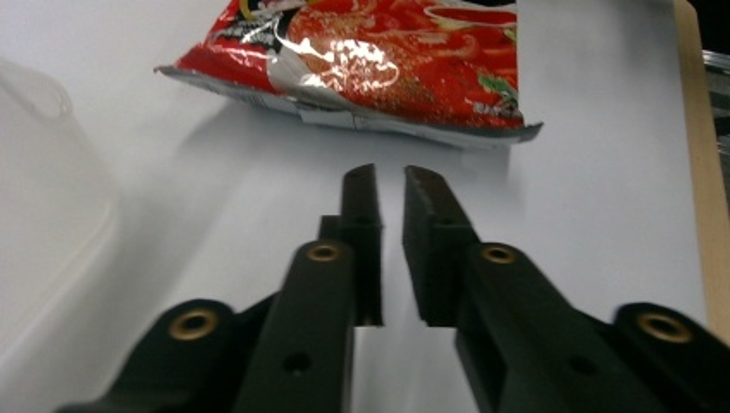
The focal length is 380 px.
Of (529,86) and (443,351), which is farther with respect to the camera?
(529,86)

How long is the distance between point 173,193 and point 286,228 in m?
0.052

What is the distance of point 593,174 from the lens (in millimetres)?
182

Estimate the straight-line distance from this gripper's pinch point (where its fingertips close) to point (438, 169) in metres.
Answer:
0.073

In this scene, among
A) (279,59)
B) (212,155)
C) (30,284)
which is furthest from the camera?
(212,155)

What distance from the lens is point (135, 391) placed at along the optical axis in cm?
4.9

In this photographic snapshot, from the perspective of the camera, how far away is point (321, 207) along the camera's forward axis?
162mm

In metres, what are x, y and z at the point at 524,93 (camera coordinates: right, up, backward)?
(0.089, 0.064, -0.209)

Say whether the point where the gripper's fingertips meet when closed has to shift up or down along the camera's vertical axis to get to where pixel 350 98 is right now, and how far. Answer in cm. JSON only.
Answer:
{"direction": "up", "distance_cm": 4.4}

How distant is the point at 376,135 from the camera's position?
0.609 feet

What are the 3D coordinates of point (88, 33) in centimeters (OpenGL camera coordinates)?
(-15.6, 9.8, -20.9)

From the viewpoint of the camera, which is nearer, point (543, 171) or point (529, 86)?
point (543, 171)

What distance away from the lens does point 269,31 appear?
15.5cm

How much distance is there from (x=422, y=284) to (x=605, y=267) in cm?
11.2

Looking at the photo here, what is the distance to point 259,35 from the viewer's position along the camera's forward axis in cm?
15.4

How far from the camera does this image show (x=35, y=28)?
0.208 metres

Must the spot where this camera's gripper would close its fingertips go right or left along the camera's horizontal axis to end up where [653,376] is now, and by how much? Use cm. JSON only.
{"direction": "right", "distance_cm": 3.2}

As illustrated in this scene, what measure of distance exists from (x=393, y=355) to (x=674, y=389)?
9.1 cm

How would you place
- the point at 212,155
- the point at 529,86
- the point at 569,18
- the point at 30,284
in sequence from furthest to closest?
the point at 569,18
the point at 529,86
the point at 212,155
the point at 30,284

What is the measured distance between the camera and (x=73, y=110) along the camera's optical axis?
178 mm

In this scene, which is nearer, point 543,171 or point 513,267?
point 513,267

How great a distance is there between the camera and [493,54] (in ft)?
0.548

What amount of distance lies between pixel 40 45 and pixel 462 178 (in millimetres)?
235

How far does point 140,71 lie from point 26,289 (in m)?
0.127

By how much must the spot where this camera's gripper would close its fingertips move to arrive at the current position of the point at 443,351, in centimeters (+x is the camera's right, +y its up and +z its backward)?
(1.8, -5.0, -2.2)

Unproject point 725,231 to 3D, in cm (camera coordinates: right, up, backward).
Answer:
(16.4, -1.1, -16.9)

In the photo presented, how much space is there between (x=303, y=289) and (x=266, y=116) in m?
0.142
